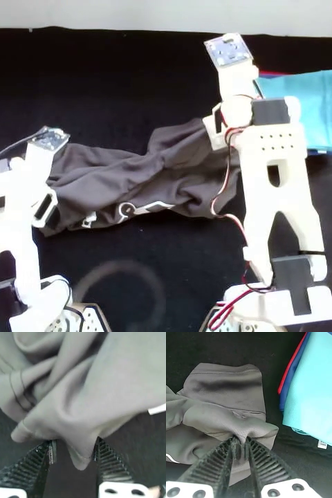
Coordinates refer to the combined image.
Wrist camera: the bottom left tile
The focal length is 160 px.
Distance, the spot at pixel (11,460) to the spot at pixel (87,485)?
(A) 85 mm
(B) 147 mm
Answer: (A)
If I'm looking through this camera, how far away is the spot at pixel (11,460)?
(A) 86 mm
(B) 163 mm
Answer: (B)
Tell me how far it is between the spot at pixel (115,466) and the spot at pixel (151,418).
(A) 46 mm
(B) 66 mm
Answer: (B)
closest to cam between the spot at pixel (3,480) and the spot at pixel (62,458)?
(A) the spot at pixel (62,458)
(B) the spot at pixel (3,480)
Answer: (B)
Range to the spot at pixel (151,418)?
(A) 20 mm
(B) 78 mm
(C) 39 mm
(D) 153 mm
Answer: (D)
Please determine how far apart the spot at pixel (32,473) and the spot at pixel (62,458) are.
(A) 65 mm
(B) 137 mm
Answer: (A)
